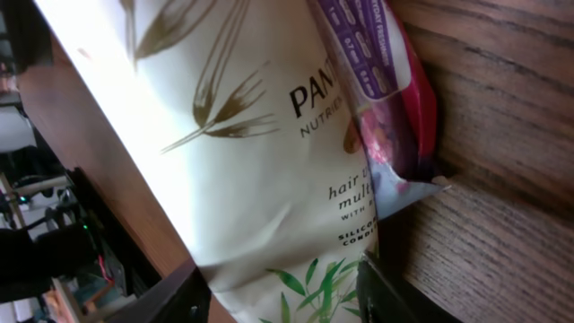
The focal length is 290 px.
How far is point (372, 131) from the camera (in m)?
0.08
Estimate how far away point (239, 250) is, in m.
0.08
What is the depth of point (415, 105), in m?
0.09
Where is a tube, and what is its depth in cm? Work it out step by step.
Pixel: (224, 161)
Opposite edges: (151, 189), (335, 77)
Span in the image = √((335 − 151)² + (189 − 77)²) = 215 px
Physical span ≈ 5.6 cm
Depth = focal length × physical span ÷ span in the image = 290 × 5.6 ÷ 215 = 7.6 cm
